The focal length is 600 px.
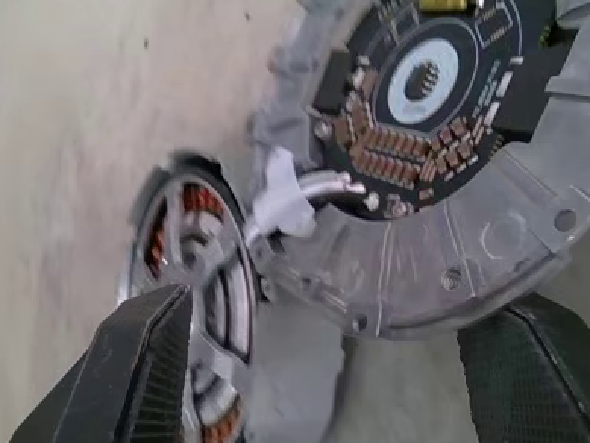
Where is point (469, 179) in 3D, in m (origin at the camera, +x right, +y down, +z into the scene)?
(0.026, -0.006, 0.093)

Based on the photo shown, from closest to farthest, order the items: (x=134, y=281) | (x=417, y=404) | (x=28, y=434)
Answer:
(x=28, y=434) < (x=417, y=404) < (x=134, y=281)

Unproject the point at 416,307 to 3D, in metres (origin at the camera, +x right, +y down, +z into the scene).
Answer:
(0.018, 0.013, 0.090)

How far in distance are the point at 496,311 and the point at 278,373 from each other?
2.52 inches

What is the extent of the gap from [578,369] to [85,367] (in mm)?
59

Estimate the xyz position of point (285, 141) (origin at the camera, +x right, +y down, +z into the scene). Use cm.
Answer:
(-0.2, -1.7, 13.0)

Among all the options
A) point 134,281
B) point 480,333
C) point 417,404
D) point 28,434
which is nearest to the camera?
point 28,434

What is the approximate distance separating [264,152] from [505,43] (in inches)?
2.13

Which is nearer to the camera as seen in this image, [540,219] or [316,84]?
[540,219]

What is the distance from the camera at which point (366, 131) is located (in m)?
0.120

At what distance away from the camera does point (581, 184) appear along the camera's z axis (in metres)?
0.078

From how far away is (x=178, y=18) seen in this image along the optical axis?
0.249 metres

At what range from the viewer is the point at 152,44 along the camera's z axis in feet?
0.882

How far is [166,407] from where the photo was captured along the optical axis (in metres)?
0.077

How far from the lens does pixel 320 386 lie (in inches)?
5.52

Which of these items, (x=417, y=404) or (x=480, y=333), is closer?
(x=480, y=333)

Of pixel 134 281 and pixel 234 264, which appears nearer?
pixel 234 264

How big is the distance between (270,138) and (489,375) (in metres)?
0.068

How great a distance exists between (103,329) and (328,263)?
0.046m

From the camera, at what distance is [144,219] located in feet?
0.595

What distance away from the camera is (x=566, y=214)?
0.078 m

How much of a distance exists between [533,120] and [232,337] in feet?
0.260

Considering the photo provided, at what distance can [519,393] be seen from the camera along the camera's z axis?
0.259 ft
